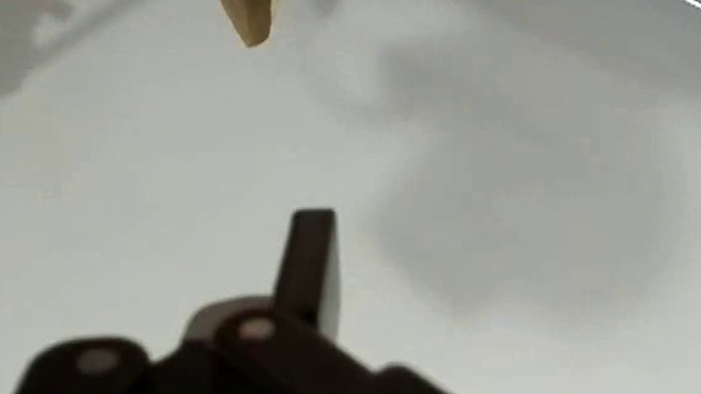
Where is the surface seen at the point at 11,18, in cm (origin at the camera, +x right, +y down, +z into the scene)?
(-26.8, -14.2, 73.4)

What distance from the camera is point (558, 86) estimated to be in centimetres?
90.7

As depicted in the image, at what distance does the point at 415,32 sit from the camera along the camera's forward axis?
0.882 metres

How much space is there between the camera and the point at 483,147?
2.701 ft

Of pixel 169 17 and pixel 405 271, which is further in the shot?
pixel 169 17

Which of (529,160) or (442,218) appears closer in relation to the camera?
(442,218)

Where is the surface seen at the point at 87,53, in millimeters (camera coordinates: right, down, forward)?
(-211, -117, 739)

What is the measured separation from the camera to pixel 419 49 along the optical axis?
87.0 cm

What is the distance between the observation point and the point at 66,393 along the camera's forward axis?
0.105 meters

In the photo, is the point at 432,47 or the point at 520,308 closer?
the point at 520,308

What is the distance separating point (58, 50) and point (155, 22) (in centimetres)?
8.9

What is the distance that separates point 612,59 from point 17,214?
24.63 inches

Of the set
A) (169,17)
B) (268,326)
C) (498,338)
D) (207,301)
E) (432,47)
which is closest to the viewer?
(268,326)

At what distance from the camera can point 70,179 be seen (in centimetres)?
67.2

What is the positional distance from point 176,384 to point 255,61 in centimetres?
69.5

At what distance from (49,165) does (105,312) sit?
12.3 cm

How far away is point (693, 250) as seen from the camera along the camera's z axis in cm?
83.5

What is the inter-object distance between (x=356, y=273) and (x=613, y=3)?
20.43 inches

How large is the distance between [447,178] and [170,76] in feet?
0.822

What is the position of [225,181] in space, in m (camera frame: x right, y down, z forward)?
(-0.097, -0.012, 0.716)

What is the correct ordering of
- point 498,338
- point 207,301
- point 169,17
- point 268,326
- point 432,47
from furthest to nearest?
point 432,47, point 169,17, point 498,338, point 207,301, point 268,326

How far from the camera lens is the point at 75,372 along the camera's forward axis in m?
0.108

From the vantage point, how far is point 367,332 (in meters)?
0.680
